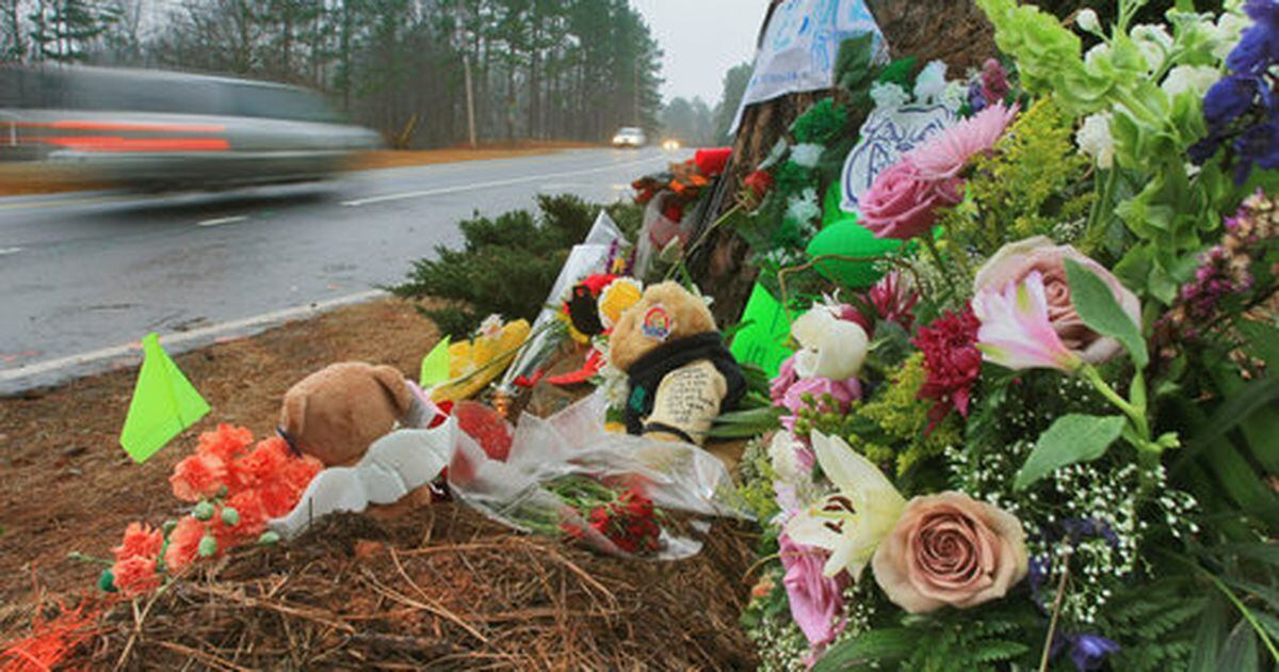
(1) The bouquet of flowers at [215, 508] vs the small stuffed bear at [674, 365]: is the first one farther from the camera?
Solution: no
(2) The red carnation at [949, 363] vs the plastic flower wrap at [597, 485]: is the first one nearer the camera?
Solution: yes
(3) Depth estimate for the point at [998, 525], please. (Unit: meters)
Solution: 0.922 m
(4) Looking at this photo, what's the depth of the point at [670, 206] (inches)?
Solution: 89.5 in
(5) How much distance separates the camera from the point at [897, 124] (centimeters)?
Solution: 180.1 cm
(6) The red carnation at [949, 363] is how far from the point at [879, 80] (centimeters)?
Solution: 97.2 cm
